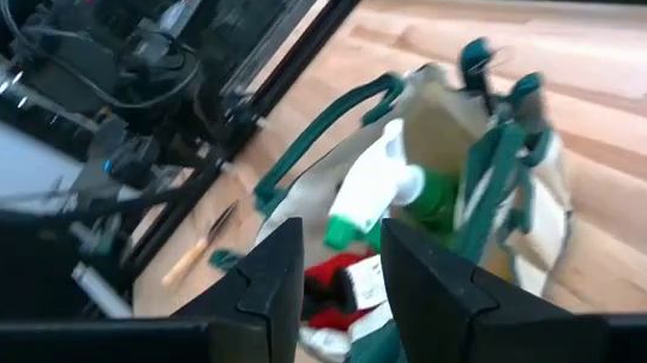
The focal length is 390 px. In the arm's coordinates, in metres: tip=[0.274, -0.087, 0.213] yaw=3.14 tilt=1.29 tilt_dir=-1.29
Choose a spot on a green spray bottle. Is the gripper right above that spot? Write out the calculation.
Green spray bottle: pixel (382, 194)
Spot straight below the gripper: below the image
Gap right in the image ~ -0.030 m
Gap up in the image ~ 0.081 m
Image right, in the arm's axes = (cos(yaw), sin(yaw)) = (cos(3.14), sin(3.14)) = (-1.000, 0.002)
Image up, in the arm's axes = (-sin(yaw), cos(yaw)) = (-0.002, -1.000)
Move = gap right * image right + gap up * image up = -0.030 * (-1.000, 0.002) + 0.081 * (-0.002, -1.000) = (0.030, -0.081) m
Target = tip + move = (0.274, -0.087) + (0.030, -0.081) = (0.304, -0.168) m
Length of the move = sqrt(0.030**2 + (-0.081)**2) = 0.086 m
Lined up (within 0.02 m)? 0.086 >= 0.02, so no
